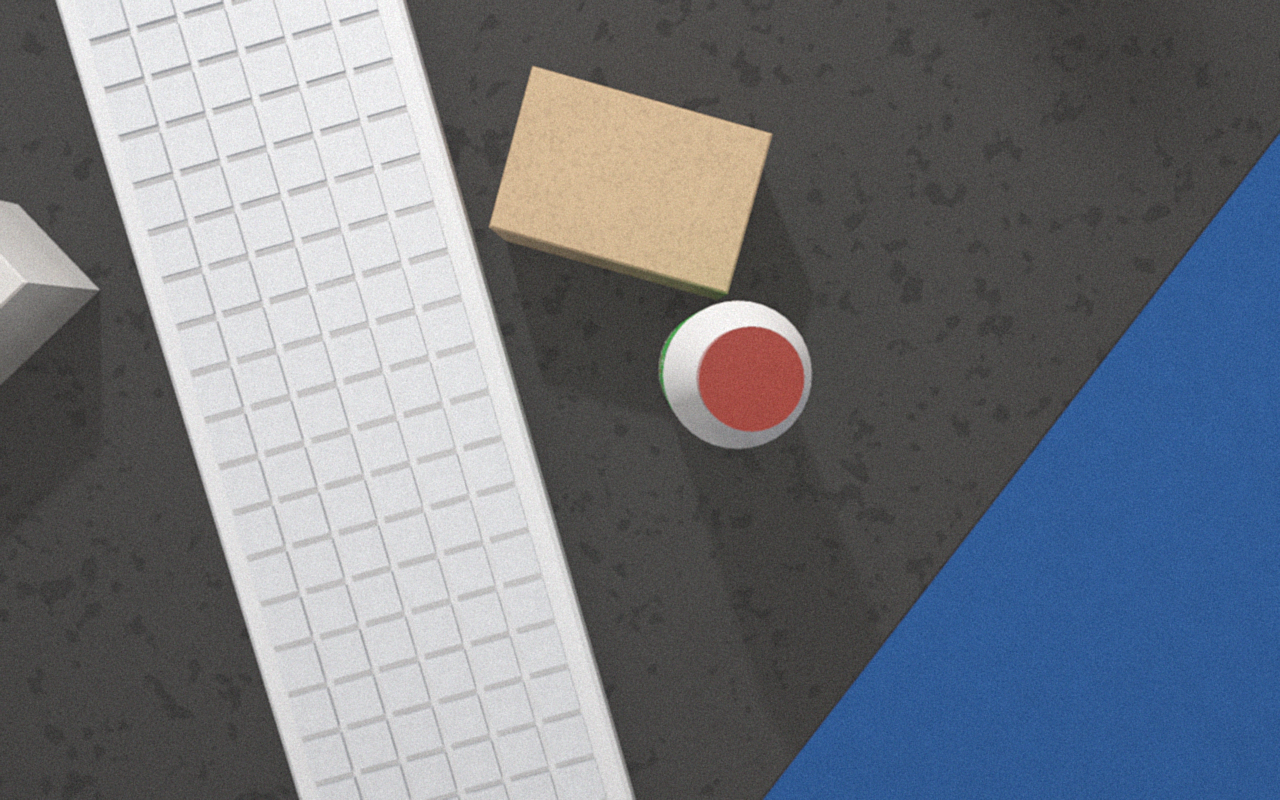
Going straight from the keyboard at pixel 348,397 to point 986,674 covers 45.9 inches.
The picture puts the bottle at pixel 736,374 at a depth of 11.5 inches.
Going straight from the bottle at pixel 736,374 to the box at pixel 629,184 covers 4.3 inches.
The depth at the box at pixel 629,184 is 14.6 inches.
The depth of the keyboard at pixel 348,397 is 15.9 inches.
